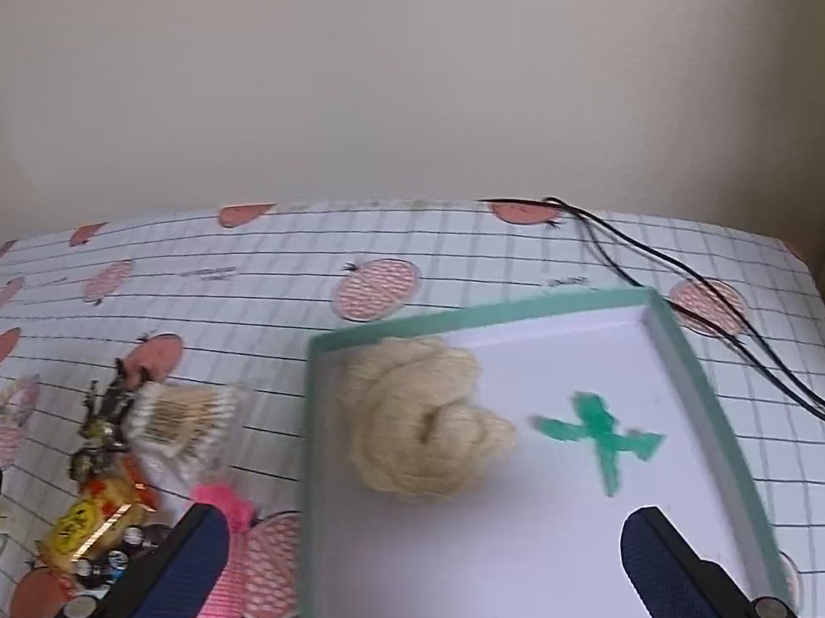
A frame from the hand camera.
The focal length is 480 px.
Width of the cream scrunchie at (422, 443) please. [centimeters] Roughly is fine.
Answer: 7 cm
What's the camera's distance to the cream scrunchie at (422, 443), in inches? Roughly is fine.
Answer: 9 in
